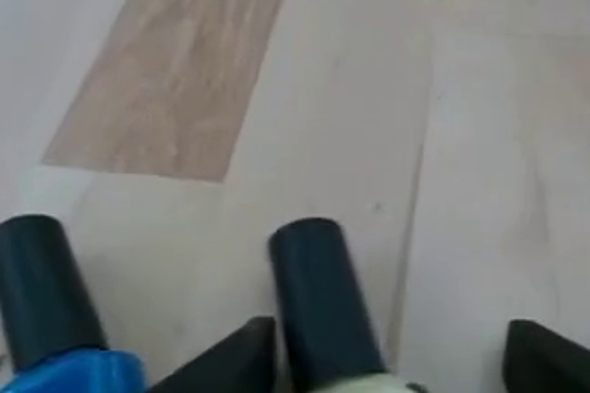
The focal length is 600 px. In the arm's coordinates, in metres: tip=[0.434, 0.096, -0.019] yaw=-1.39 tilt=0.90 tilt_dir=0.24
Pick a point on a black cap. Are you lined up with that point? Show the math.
Black cap: at (329, 305)
Going straight down, the gripper lands at: (394, 344)
Gap right in the image ≈ -0.010 m
Gap up in the image ≈ 0.001 m
Image right, in the arm's axes = (cos(yaw), sin(yaw)) = (cos(-1.39), sin(-1.39)) = (0.180, -0.984)
Image up, in the arm's axes = (-sin(yaw), cos(yaw)) = (0.984, 0.180)
Move = gap right · image right + gap up · image up = -0.010 · (0.180, -0.984) + 0.001 · (0.984, 0.180) = (-0.001, 0.010) m
New position = tip + move = (0.434, 0.096) + (-0.001, 0.010) = (0.433, 0.106) m
Distance to move = √((-0.001)² + 0.010²) = 0.010 m
Lined up (within 0.02 m)? 0.010 < 0.02, so yes
